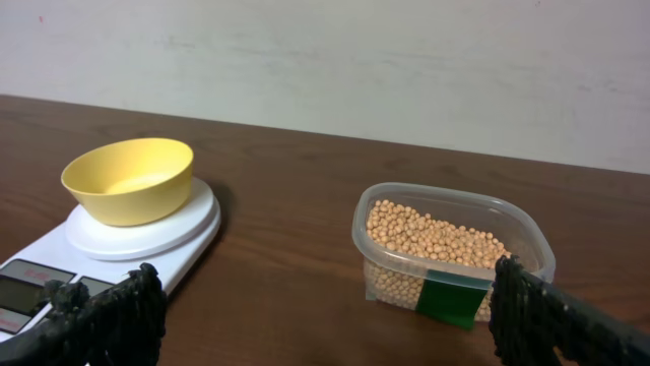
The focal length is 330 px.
Where would the bowl @ x=127, y=179 land, bottom or top, once the image is given a quarter-turn clockwise? Answer: top
To set a sponge in the same half of the image as the bowl @ x=127, y=179, should the robot put it in the right or left half? Answer: left
